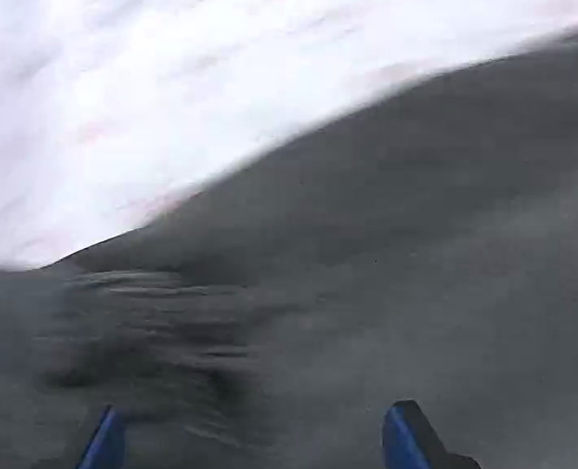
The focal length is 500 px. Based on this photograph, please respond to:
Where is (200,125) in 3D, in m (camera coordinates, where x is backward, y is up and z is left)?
(-0.290, 0.065, 0.051)

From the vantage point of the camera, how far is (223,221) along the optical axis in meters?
0.222

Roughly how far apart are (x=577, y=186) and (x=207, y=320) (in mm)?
164

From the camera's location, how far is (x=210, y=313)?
8.27 inches

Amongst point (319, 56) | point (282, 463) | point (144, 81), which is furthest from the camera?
point (144, 81)

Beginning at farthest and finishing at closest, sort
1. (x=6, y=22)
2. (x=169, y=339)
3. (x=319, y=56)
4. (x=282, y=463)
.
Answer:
(x=6, y=22)
(x=319, y=56)
(x=169, y=339)
(x=282, y=463)

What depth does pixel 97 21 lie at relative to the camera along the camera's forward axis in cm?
39.5

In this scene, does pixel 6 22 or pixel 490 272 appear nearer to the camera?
pixel 490 272

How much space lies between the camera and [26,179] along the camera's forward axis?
0.348 m

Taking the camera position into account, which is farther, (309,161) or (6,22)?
(6,22)

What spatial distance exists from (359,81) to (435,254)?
110mm

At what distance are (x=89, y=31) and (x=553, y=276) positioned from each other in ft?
1.328

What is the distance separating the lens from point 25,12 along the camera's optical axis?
0.465 meters

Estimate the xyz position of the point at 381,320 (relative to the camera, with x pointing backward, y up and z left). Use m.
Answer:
(-0.189, -0.033, -0.036)

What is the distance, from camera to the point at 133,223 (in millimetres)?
281

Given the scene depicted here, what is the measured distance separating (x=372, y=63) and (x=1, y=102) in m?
0.363

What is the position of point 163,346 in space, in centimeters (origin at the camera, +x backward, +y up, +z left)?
(-20.2, -4.7, 5.3)

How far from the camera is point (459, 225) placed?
19.1cm

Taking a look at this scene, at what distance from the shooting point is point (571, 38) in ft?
0.663

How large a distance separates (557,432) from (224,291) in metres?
0.145

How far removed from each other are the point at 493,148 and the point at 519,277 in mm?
55

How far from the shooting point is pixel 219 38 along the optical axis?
12.47 inches
